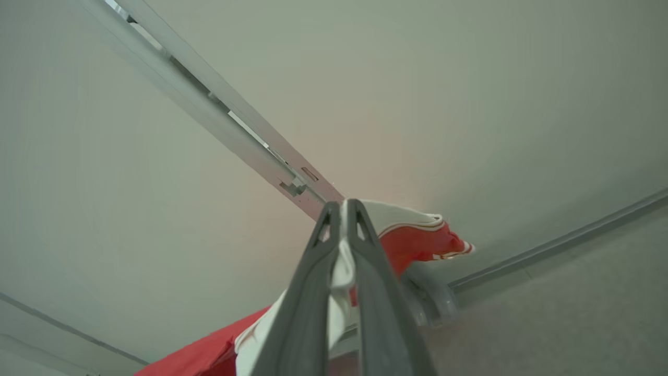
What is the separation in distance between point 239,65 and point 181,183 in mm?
240

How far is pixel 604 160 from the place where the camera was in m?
0.367

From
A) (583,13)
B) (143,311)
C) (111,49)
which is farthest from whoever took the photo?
(143,311)

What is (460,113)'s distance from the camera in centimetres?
35.7

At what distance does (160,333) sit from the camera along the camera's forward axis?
2.419ft

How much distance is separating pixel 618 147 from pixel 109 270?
1.025 meters

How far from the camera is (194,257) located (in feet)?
1.828

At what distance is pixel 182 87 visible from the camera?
37.8cm

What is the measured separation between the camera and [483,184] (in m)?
0.407

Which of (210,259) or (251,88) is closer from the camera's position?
(251,88)

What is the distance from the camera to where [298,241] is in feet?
1.666

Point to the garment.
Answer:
(417,239)

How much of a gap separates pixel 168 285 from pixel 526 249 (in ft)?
2.555

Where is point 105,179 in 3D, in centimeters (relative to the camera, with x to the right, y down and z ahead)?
(-42.4, -1.3, 46.9)

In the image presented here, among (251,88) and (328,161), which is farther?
(328,161)

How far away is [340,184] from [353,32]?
22.1 centimetres

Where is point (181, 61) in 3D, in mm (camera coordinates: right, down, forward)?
(-215, -177, 361)

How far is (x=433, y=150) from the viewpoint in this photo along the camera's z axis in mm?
388
